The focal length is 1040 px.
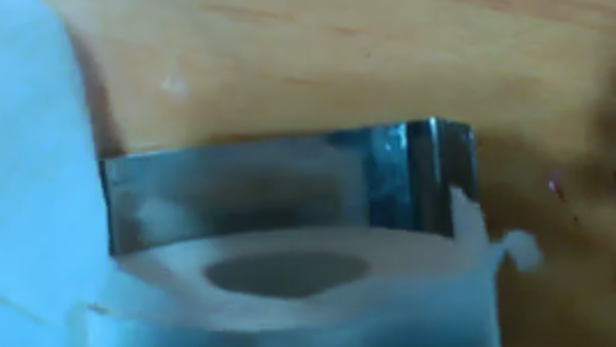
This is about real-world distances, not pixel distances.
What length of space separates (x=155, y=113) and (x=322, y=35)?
5.2 cm

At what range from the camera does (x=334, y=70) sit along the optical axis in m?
0.295

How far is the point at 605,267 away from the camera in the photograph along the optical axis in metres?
0.318

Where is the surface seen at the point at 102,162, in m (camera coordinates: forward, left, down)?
(0.284, 0.057, -0.003)

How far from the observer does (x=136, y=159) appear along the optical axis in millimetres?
286

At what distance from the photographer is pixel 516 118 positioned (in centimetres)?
30.6

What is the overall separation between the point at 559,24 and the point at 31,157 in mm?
151

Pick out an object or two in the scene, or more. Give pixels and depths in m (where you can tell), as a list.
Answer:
- bracket (299, 182): 0.295 m
- roll (336, 341)

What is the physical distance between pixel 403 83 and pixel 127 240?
0.293ft

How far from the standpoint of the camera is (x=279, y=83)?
0.963 ft

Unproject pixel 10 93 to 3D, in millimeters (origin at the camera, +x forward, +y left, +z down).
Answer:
(264, 77, -21)

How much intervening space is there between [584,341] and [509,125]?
69 millimetres

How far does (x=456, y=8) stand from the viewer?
11.71 inches

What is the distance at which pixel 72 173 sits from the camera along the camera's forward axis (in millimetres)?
261

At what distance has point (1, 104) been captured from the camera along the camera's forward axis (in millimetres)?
262
